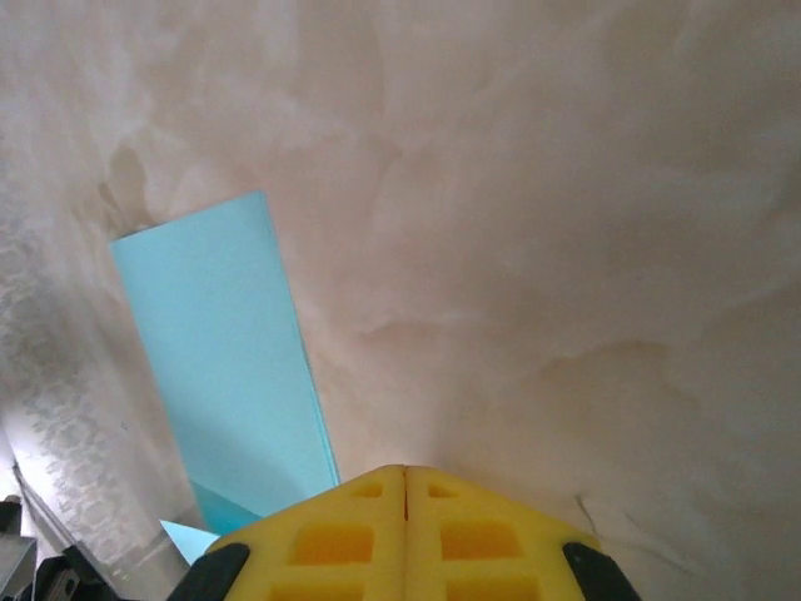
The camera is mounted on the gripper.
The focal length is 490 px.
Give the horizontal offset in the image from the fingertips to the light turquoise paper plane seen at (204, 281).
Left 5.5 cm.
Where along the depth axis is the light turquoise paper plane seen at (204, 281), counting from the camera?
Approximately 13.7 cm.
